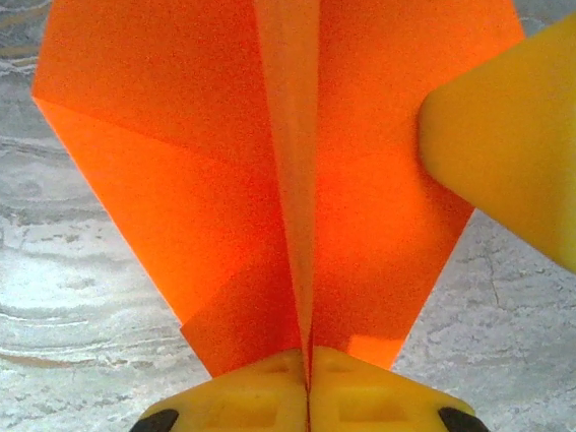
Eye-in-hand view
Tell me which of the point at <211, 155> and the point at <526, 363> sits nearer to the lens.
The point at <211, 155>, by the look of it.

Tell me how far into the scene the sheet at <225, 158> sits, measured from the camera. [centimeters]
Close to 9.0cm.

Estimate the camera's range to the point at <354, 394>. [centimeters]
Estimated at 7.0cm.

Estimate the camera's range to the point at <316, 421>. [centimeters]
Depth: 6.0cm.

